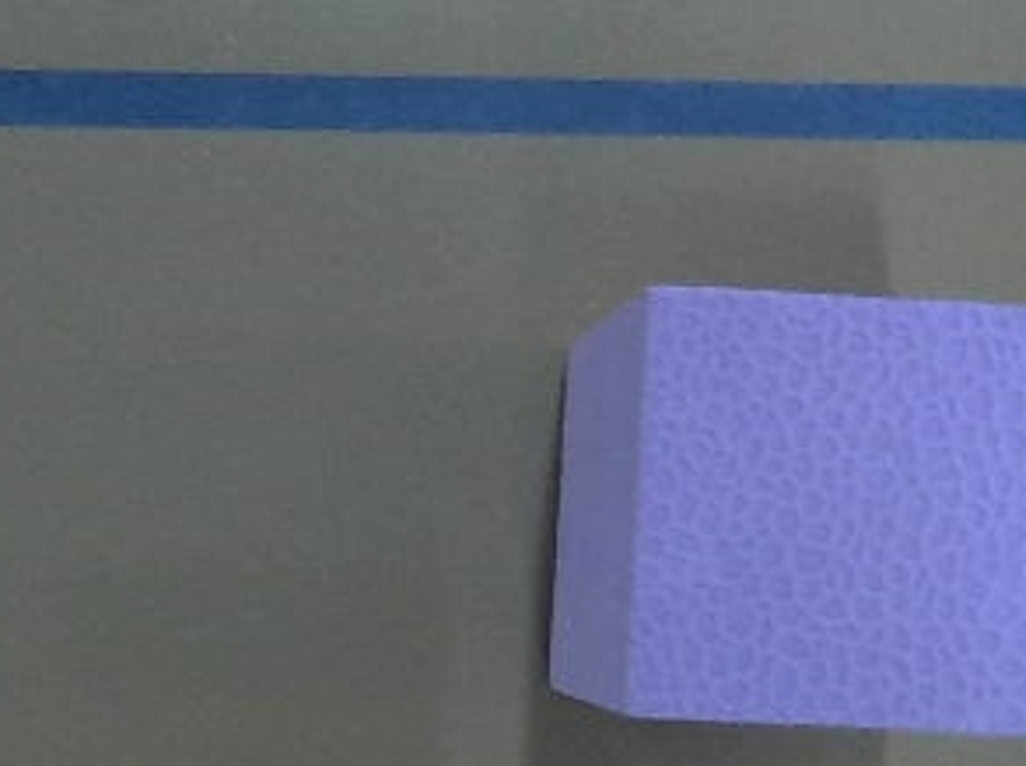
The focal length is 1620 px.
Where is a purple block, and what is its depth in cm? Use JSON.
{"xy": [810, 484], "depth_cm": 22.4}
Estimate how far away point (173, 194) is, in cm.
28.4
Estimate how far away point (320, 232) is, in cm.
28.4
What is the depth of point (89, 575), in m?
0.281
